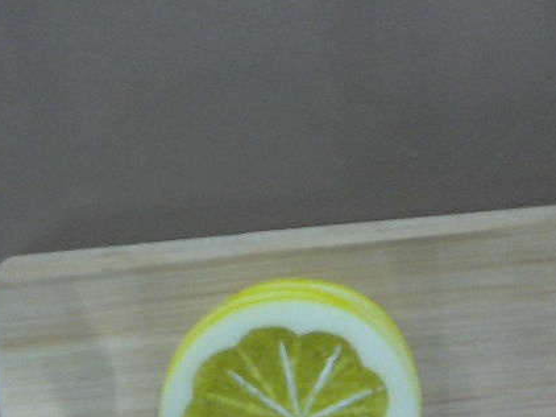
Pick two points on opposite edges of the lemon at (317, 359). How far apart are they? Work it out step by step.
Actual size: about 5.6 cm
Edges: (173, 359), (411, 359)
Size in the image = 411 - 173 = 238 px
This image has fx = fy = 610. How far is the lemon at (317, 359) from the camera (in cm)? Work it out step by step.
Depth = focal length * actual size / size in the image = 610 * 5.6 / 238 = 14.4 cm
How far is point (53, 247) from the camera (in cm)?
17.1
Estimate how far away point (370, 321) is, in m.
0.141
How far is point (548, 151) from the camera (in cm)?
17.1
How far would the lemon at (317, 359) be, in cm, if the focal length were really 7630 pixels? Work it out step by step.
Depth = focal length * actual size / size in the image = 7630 * 5.6 / 238 = 179.5 cm
